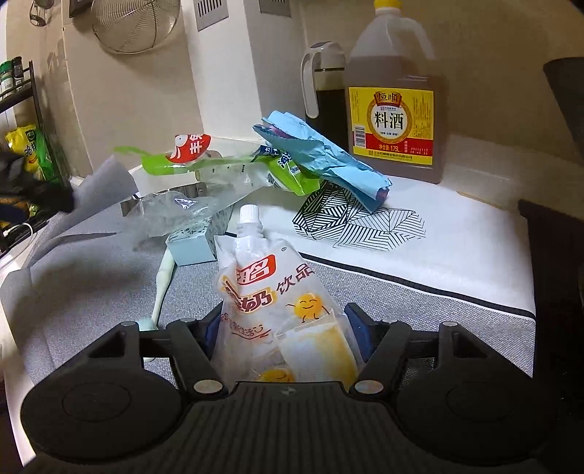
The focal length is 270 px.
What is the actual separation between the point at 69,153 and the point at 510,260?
0.70m

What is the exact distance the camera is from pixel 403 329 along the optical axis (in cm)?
8.5

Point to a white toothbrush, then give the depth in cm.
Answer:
(162,284), 20.2 cm

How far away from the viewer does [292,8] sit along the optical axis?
0.35m

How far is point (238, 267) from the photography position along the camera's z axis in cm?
14.8

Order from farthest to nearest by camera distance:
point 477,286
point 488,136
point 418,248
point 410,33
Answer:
1. point 488,136
2. point 410,33
3. point 418,248
4. point 477,286

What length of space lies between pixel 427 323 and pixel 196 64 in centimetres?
50.2

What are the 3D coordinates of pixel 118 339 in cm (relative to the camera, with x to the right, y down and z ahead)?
(-5.8, 3.2, 7.4)

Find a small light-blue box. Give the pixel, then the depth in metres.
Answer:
(193, 244), 0.217 metres

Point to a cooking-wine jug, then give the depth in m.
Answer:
(394,109), 0.292 m

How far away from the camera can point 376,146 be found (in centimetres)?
33.5

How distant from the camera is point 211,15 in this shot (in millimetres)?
313

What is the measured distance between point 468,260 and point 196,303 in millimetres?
202

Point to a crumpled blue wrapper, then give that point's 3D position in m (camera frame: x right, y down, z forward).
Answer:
[321, 160], at (0.027, -0.073, 0.236)

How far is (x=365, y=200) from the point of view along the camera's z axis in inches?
9.30

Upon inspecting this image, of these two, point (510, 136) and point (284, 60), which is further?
point (284, 60)

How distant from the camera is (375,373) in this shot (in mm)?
62

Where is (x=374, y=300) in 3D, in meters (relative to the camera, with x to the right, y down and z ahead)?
(0.052, 0.036, 0.165)

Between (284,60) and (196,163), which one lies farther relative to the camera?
(284,60)

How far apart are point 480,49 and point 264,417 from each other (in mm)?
473

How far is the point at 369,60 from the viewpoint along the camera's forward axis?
28.1 centimetres

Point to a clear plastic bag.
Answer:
(174, 212)
